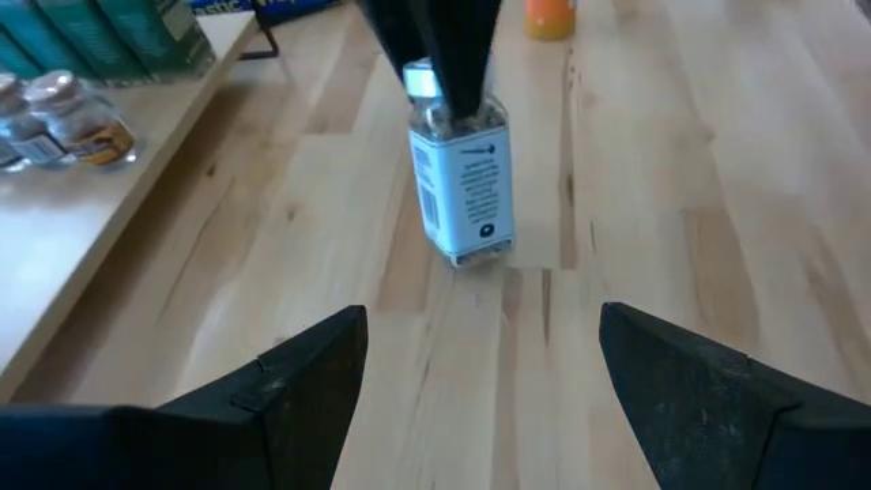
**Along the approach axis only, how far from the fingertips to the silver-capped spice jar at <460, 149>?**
about 4.6 inches

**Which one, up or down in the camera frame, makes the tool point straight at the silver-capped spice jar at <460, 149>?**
up

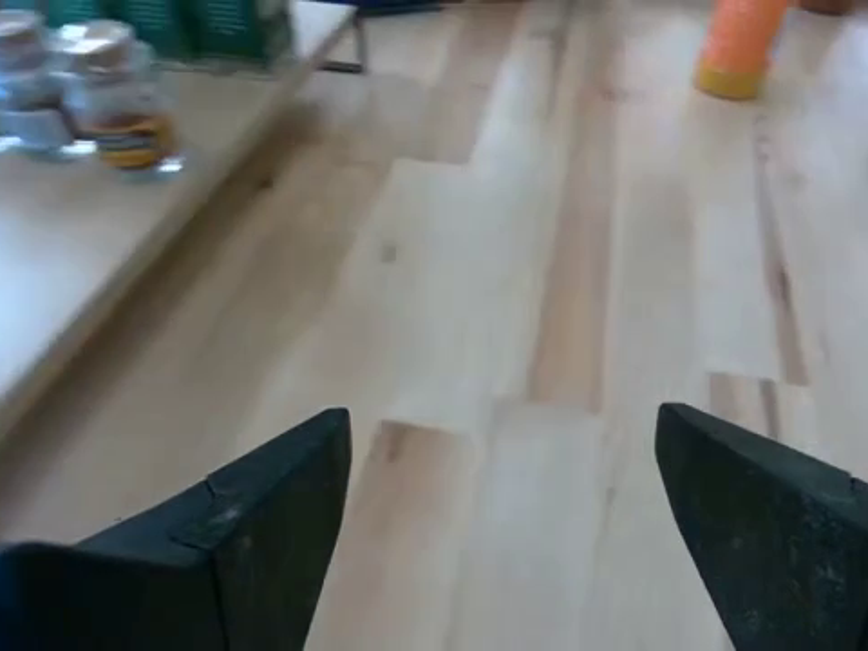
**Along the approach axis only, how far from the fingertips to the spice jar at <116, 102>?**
about 6.6 inches

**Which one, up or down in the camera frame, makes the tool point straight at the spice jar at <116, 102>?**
up

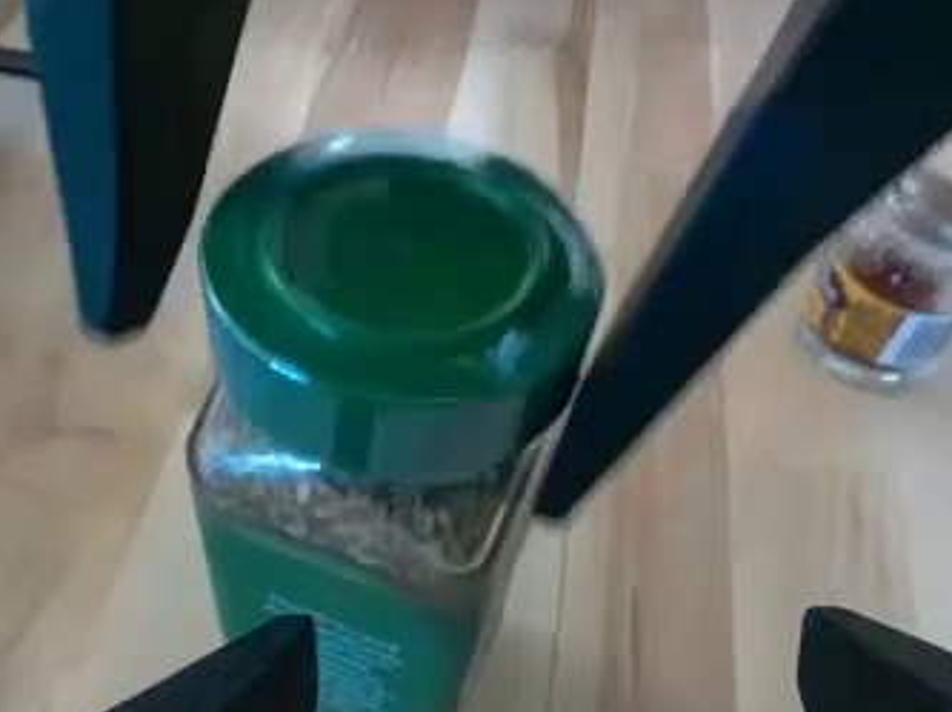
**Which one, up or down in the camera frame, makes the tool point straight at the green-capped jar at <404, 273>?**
up

